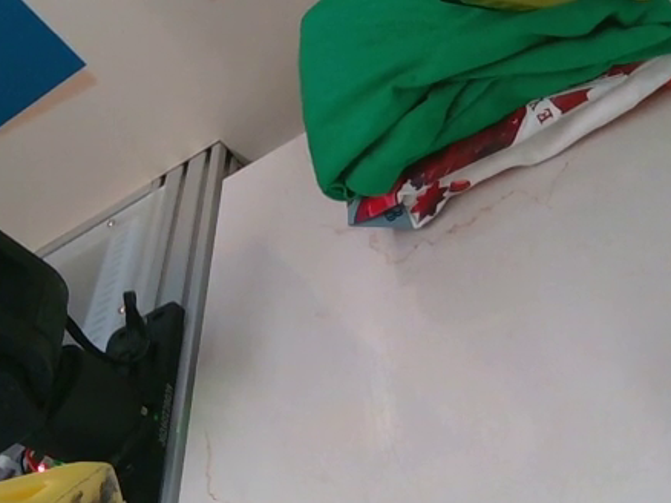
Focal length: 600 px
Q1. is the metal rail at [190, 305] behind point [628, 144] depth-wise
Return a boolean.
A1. true

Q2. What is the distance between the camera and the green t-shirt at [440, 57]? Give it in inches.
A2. Its depth is about 11.5 in.

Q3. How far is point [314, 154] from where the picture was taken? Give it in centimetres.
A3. Around 33.8 cm.

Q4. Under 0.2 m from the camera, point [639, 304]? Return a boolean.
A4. false

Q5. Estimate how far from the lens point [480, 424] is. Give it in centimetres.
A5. Somewhere near 26.2 cm.

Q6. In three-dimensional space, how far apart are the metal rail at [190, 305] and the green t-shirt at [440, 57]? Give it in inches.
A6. The distance is about 10.4 in.

